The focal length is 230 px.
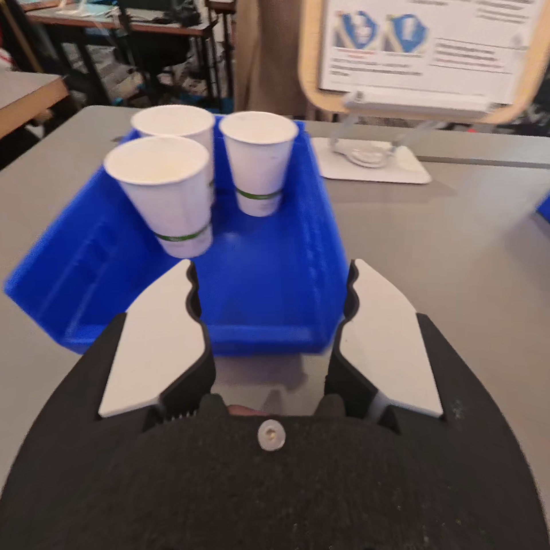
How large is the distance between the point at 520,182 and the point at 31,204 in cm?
85.7

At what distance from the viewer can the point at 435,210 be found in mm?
387

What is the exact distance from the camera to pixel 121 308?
232 millimetres

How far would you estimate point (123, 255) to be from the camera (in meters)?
0.24

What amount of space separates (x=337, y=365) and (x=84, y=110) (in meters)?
0.77

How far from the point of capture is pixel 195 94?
7.734ft

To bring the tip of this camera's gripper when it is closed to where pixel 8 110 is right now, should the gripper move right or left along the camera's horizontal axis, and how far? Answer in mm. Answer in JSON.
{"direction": "left", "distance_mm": 472}

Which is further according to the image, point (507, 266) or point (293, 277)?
point (507, 266)

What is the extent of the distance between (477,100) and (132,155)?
448 millimetres

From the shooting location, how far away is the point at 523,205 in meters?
0.41

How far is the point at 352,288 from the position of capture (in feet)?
0.33

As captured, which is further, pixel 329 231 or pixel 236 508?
pixel 329 231

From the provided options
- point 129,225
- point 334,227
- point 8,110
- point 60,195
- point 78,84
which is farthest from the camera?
point 78,84

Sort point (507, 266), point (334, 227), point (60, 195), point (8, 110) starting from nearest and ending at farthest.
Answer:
point (334, 227) < point (507, 266) < point (60, 195) < point (8, 110)

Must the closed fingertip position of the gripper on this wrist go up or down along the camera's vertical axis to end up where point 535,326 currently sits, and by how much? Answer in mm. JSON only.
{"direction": "down", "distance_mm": 69}

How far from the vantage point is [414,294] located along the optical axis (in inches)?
10.97

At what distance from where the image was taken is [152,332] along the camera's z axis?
0.08 metres

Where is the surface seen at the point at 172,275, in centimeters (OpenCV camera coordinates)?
(-4.8, 0.0, 10.7)

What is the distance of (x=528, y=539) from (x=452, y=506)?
1.4 centimetres

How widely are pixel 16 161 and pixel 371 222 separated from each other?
601 mm

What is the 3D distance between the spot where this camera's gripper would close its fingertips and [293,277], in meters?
0.14

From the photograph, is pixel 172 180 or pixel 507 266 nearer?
pixel 172 180

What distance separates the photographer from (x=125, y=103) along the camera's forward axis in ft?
7.68

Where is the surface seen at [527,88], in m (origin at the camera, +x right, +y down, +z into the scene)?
(0.360, -0.266, 0.329)

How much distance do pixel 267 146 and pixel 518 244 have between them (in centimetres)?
39.9

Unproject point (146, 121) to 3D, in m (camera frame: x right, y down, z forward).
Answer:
(-0.146, -0.174, 0.262)

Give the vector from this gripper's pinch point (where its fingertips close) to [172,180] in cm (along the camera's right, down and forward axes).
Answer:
(-8.6, -7.1, 5.3)
